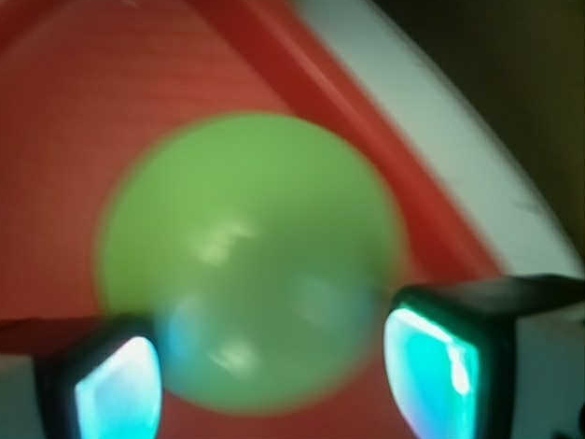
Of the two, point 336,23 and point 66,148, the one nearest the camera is point 66,148.
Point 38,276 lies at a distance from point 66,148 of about 4.6 centimetres.
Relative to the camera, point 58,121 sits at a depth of 10.1 centimetres.
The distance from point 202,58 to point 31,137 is 6.8 centimetres.
